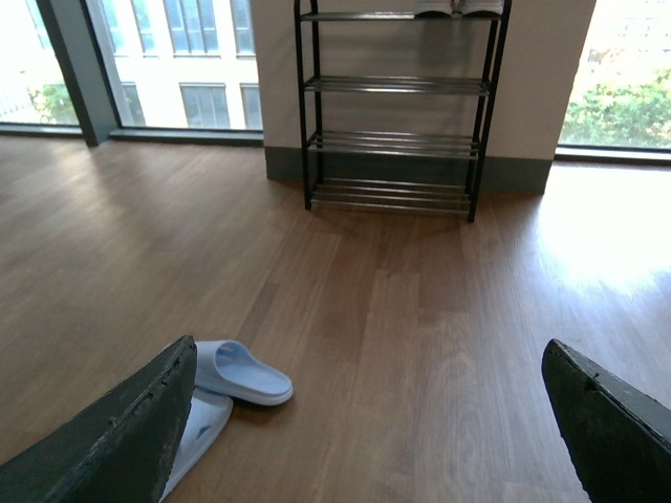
1. Can you tell if the spot at pixel (263, 366) is closer to the camera than the spot at pixel (622, 95)? Write 1 for yes and 0 for no.
1
2. What is the direct line distance between the spot at pixel (89, 182) and the spot at pixel (531, 232)?
1.48 m
3. Find the distance between the spot at pixel (511, 408) and the camera.
0.68 m
4. Distance from camera to the spot at pixel (89, 182): does it exceed 0.72 m? Write 1 for yes and 0 for no.
1
